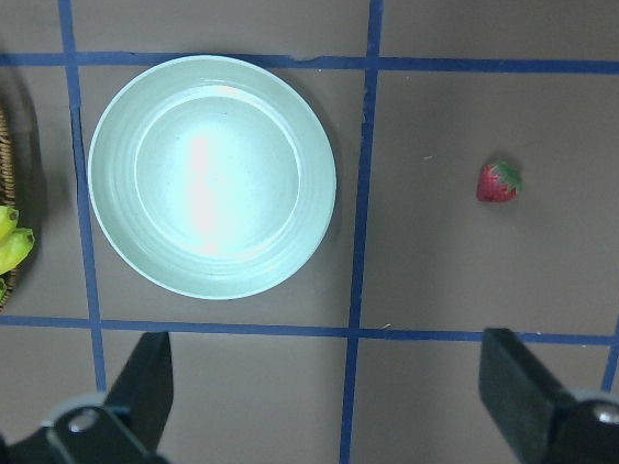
- the pale mint plate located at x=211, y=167 side relative to gripper (left/right): left
- the strawberry located at x=500, y=181 relative to gripper (millimetres): 146 to the right, 15 up and 248 forward
- the pale mint plate forward separation from the fingertips along the gripper's axis (millimetres): 272
- Vertical direction from the gripper axis to the pale mint plate in wrist view: up
